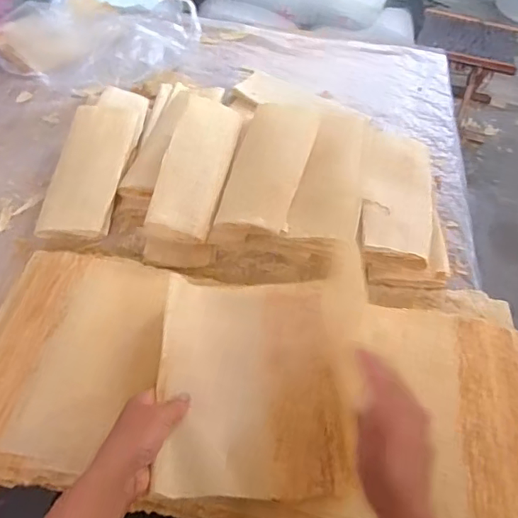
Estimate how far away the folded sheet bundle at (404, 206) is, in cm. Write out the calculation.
Edge pixels: (382, 129), (410, 285)
Actual size ≈ 26.1 cm
Size in pixels = √((410 - 382)² + (285 - 129)²) = 158 px
Focal length ≈ 520 px
Distance from the camera = focal length × actual size / size in pixels = 520 × 26.1 / 158 = 85.9 cm
